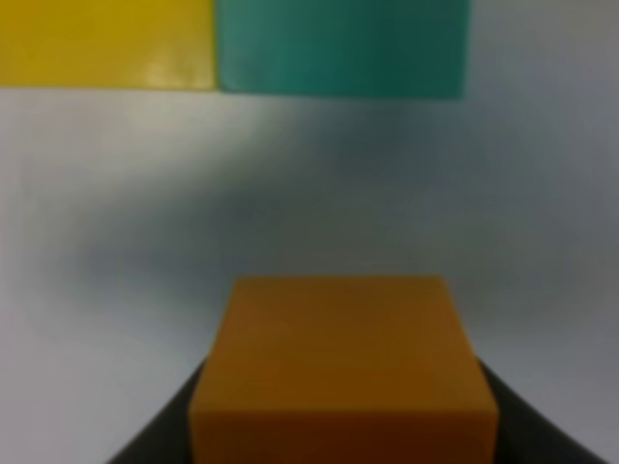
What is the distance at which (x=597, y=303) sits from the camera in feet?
0.56

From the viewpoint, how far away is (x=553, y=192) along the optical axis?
15.9 centimetres

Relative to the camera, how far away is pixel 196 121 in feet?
0.51

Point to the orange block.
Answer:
(343, 371)

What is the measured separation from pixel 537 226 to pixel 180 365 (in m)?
0.11

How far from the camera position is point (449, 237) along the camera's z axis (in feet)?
0.53

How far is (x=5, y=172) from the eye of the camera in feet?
0.52

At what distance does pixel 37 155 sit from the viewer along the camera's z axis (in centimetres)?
15.6

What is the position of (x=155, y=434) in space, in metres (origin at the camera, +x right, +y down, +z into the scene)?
(-0.028, 0.037, 0.108)

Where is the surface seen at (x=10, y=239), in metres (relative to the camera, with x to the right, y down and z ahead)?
(-0.083, 0.002, 0.163)

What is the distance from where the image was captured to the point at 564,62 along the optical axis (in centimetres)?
14.9

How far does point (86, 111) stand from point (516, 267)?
0.12 m

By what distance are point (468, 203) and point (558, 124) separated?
30 millimetres

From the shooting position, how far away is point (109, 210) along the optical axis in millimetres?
162

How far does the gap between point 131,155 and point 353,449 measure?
0.327 feet

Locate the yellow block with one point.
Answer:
[107, 43]
